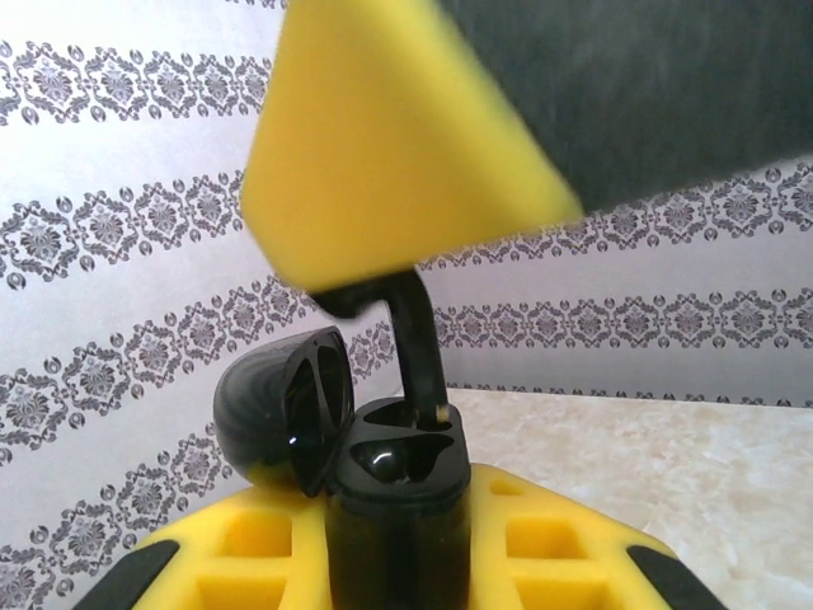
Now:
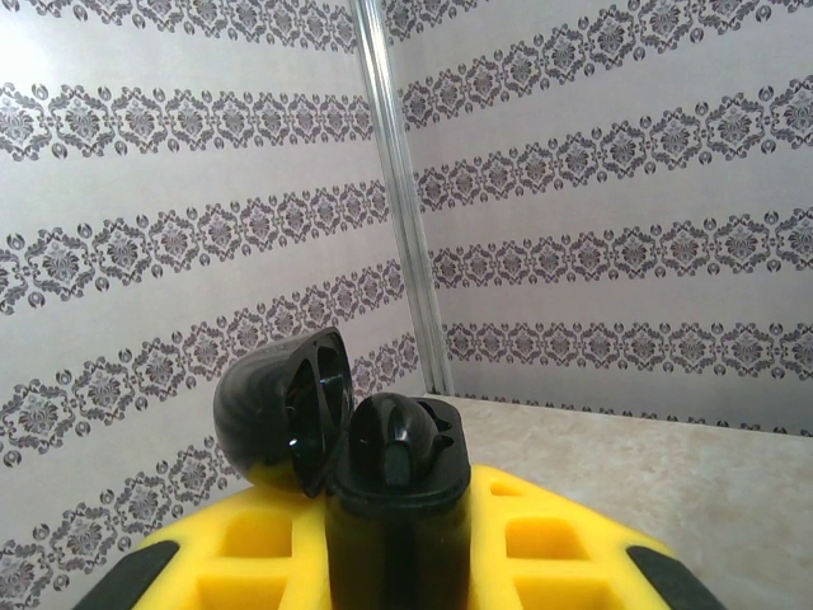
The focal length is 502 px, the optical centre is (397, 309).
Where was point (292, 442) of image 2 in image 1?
on the gripper
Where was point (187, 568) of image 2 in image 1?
on the gripper
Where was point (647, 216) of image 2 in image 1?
hidden
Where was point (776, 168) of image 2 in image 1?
hidden
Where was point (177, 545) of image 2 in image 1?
on the gripper
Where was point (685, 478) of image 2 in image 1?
[699, 463]
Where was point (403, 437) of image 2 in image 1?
on the gripper
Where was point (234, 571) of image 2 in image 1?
on the gripper
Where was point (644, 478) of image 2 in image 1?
[654, 465]
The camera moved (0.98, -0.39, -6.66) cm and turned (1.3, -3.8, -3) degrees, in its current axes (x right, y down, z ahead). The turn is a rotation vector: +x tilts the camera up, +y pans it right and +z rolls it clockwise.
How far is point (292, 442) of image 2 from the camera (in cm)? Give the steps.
Match in image 1: it moves with the camera, so can't triangulate
Estimated depth ≈ 7.0 cm
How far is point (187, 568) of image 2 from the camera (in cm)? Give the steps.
Match in image 1: it moves with the camera, so can't triangulate
Estimated depth ≈ 5.7 cm
